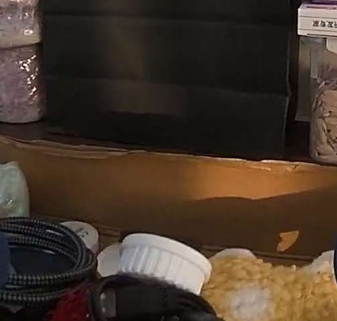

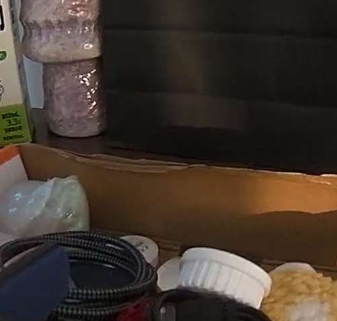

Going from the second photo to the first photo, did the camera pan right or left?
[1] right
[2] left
[1] right

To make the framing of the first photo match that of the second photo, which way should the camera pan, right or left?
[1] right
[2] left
[2] left

